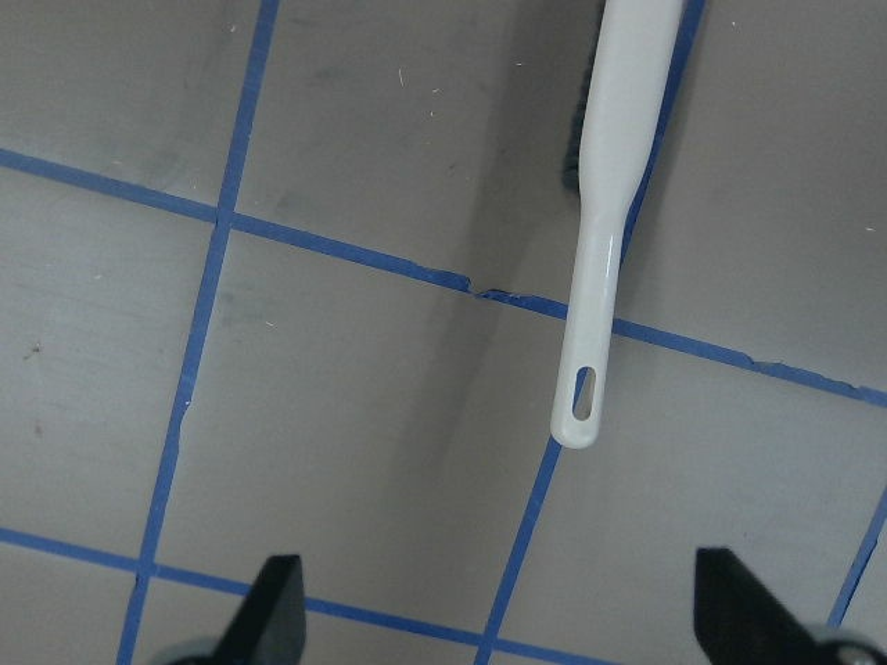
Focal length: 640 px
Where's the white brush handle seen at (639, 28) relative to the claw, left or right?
right
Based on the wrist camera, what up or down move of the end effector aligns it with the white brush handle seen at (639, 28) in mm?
up 198
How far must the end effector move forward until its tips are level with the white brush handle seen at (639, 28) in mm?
186
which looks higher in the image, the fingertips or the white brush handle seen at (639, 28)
the white brush handle seen at (639, 28)
